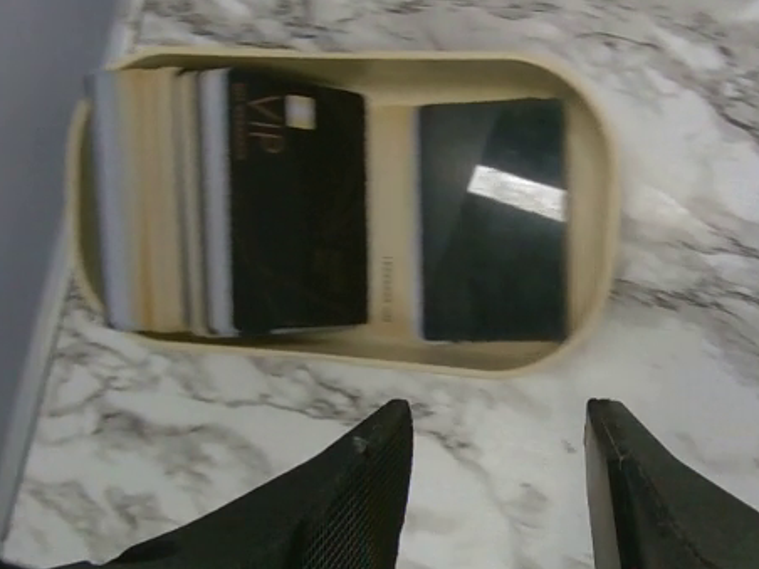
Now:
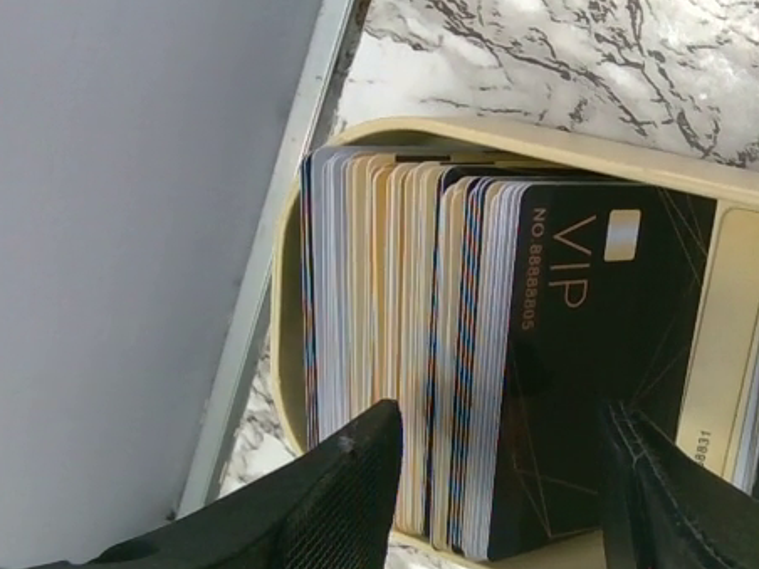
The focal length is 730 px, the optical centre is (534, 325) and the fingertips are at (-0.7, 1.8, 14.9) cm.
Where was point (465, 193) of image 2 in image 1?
[191, 81]
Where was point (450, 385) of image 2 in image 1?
[194, 207]
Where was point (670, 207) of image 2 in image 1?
[334, 100]
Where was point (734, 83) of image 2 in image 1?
[367, 37]
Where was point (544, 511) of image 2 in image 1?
[272, 300]
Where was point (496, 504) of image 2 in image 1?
[233, 287]
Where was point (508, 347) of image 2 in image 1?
[230, 177]
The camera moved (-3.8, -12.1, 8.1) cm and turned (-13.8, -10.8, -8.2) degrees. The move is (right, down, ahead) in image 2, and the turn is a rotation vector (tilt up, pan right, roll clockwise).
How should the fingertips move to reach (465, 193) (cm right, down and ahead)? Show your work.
Match in image 1: (191, 81)
Lens distortion: small
Without the rotation = (191, 81) rotated by (13.8, 10.8, 8.2) degrees = (368, -152)
Shift in y = -152 - 193 = -345 px
Pixels from centre = -152 - 325 = -477 px
Depth = (focal length · move down - pixels from centre · move ahead) / shift = (730 · (-12.1) - (-477) · 8.1) / (-345) = (-8833 - (-3863.7)) / (-345) = -4969.3 / (-345) = 14.4 cm
Right of the camera = (x - centre x) · depth / focal length = (465 - 534) · 14.4 / 730 = -1.4 cm
Down from the camera = (y - centre y) · depth / focal length = (193 - 325) · 14.4 / 730 = -2.6 cm
Offset = (right, down, depth) - fingertips = (-1.4, -2.6, 14.4) - (-0.7, 1.8, 14.9) = (-0.7, -4.4, -0.5) cm
Between the fingers? no
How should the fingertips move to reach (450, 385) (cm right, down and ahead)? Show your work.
Match in image 1: (194, 207)
Lens distortion: small
Without the rotation = (194, 207) rotated by (13.8, 10.8, 8.2) degrees = (363, -9)
Shift in y = -9 - 385 = -394 px
Pixels from centre = -9 - 325 = -334 px
Depth = (focal length · move down - pixels from centre · move ahead) / shift = (730 · (-12.1) - (-334) · 8.1) / (-394) = (-8833 - (-2705.4)) / (-394) = -6127.6 / (-394) = 15.6 cm
Right of the camera = (x - centre x) · depth / focal length = (450 - 534) · 15.6 / 730 = -1.8 cm
Down from the camera = (y - centre y) · depth / focal length = (385 - 325) · 15.6 / 730 = 1.3 cm
Offset = (right, down, depth) - fingertips = (-1.8, 1.3, 15.6) - (-0.7, 1.8, 14.9) = (-1.1, -0.5, 0.7) cm
Between the fingers? maybe
